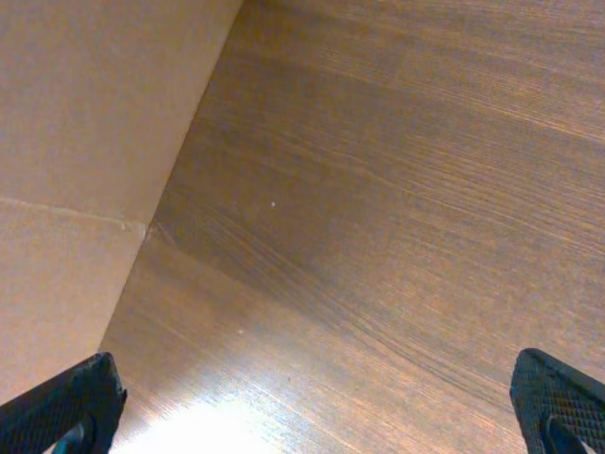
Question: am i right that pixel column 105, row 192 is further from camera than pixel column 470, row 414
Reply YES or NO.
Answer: YES

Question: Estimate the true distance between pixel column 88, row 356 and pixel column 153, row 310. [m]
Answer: Just about 0.125 m.

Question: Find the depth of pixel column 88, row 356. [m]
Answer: The camera is 0.586 m from pixel column 88, row 356.

